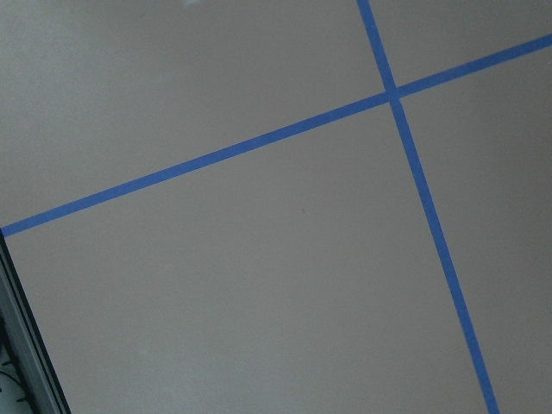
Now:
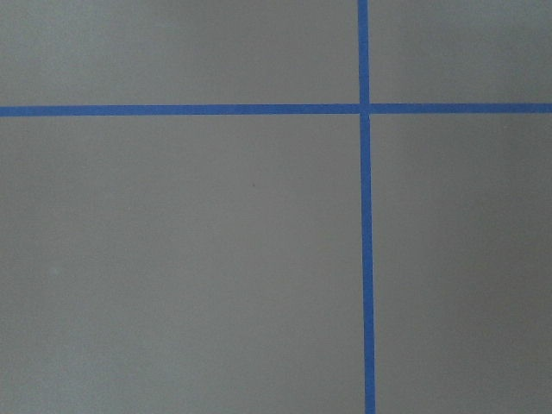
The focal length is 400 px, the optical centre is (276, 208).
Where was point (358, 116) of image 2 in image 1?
[388, 104]
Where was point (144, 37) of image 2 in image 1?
[146, 99]
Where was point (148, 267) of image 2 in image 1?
[229, 322]
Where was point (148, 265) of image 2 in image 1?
[228, 319]
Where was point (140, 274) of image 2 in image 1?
[223, 330]
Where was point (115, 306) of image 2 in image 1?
[210, 367]
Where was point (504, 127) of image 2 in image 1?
[549, 63]
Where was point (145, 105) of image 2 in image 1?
[171, 167]
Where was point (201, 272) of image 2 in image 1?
[280, 311]
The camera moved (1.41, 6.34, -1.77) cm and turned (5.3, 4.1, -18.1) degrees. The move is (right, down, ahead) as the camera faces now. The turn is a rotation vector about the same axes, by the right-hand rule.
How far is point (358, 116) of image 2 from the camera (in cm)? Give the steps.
Match in image 1: (388, 104)
Lens distortion: small
Corrected for the turn = (388, 104) rotated by (-5.3, -4.1, 18.1) degrees = (377, 178)
Disparity in y = 178 − 116 = 62 px
Pixels from centre = 178 − 208 = -30 px
Depth = (focal length × move down − pixels from centre × move ahead) / disparity = (400 × 6.34 − (-30) × (-1.77)) / 62 = (2536 − 53.1) / 62 = 2482.9 / 62 = 40.0 cm
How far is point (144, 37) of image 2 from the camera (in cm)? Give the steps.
Match in image 1: (146, 99)
Lens distortion: small
Corrected for the turn = (146, 99) rotated by (-5.3, -4.1, 18.1) degrees = (153, 96)
Disparity in y = 96 − 37 = 59 px
Pixels from centre = 96 − 208 = -112 px
Depth = (focal length × move down − pixels from centre × move ahead) / disparity = (400 × 6.34 − (-112) × (-1.77)) / 59 = (2536 − 198.24) / 59 = 2337.76 / 59 = 39.6 cm
